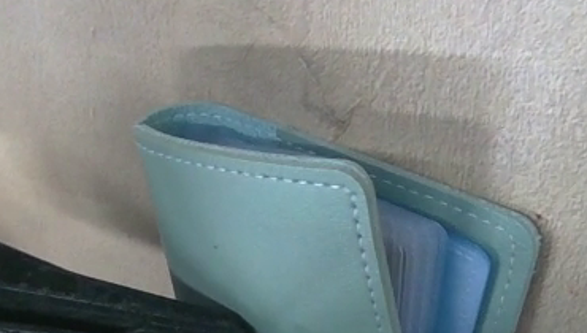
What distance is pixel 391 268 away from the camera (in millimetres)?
136

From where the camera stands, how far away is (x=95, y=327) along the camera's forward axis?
139 millimetres

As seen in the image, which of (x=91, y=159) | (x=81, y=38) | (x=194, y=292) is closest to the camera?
(x=194, y=292)

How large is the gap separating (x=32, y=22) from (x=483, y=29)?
0.132 m

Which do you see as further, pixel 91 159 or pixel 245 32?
pixel 91 159

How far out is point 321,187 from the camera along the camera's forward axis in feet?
0.401

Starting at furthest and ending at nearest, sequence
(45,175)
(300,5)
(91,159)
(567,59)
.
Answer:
(45,175) → (91,159) → (300,5) → (567,59)

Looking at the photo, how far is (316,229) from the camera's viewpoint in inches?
5.00

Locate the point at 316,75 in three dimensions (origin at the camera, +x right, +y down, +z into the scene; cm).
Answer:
(0.4, -1.8, 13.9)

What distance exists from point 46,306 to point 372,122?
0.244ft

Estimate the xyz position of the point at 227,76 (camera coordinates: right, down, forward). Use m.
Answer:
(-0.015, -0.019, 0.155)

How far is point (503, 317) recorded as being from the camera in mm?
126

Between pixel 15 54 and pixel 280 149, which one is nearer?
pixel 280 149

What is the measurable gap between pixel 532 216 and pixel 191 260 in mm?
76

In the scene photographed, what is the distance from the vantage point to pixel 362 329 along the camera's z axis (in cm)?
13.1

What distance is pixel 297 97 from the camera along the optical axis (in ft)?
0.473

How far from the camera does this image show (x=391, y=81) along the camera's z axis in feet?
0.422

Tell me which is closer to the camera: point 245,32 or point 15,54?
point 245,32

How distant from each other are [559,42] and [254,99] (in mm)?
66

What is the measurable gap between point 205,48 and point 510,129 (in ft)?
0.231

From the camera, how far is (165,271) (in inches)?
7.97

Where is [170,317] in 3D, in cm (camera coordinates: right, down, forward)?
(-2.6, 3.2, 14.4)
